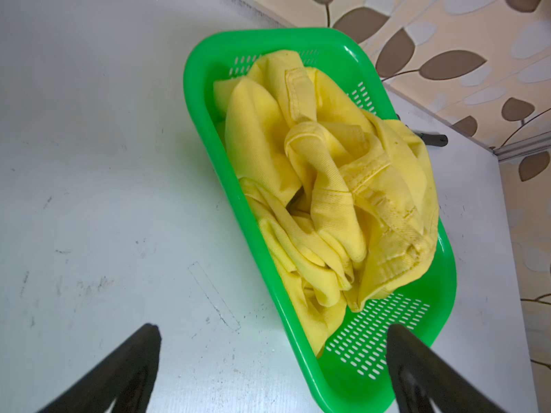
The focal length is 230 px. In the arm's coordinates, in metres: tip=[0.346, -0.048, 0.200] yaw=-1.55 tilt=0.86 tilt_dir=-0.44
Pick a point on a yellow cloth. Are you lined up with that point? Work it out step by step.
Yellow cloth: at (333, 168)
Spot straight below the gripper: (193, 301)
Gap right in the image: about 0.085 m
Gap up in the image: about 0.109 m
Image right, in the arm's axes = (cos(yaw), sin(yaw)) = (cos(-1.55), sin(-1.55)) = (0.021, -1.000)
Image up, in the arm's axes = (-sin(yaw), cos(yaw)) = (1.000, 0.021)
Move = gap right * image right + gap up * image up = 0.085 * (0.021, -1.000) + 0.109 * (1.000, 0.021) = (0.111, -0.083) m
Goal = tip + move = (0.346, -0.048) + (0.111, -0.083) = (0.457, -0.131) m
Length of the move = sqrt(0.111^2 + (-0.083)^2) = 0.139 m
Lined up (within 0.02 m)? 0.139 >= 0.02, so no
